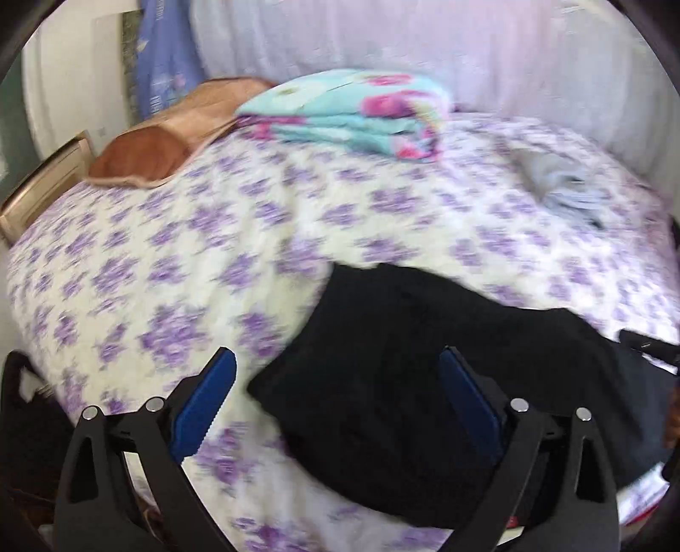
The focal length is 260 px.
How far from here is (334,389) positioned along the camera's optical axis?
14.3 cm

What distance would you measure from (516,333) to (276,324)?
0.656 ft

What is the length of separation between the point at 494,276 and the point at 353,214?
18.0 cm

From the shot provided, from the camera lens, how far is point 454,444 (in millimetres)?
120

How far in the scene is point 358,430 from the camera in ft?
0.419

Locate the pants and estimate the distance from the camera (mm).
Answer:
(404, 382), 145 mm

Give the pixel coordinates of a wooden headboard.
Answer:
[43, 182]

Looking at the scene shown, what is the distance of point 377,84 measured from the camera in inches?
16.60

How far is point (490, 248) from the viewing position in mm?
283

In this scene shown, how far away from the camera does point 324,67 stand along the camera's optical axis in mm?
598

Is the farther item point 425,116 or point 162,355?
point 425,116

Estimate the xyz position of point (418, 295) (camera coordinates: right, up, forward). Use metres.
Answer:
(0.056, -0.010, 0.175)

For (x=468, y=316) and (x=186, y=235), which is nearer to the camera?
(x=468, y=316)

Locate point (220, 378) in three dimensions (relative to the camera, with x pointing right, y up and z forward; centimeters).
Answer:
(-4.5, -3.8, 8.9)

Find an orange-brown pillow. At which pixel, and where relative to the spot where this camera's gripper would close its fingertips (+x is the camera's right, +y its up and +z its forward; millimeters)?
(169, 136), offset (-314, 307, 232)

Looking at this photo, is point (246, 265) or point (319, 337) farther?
point (246, 265)

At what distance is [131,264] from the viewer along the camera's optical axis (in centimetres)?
24.4

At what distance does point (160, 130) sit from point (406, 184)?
459 millimetres

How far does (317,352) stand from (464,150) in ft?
1.794

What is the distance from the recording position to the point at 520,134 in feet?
1.595
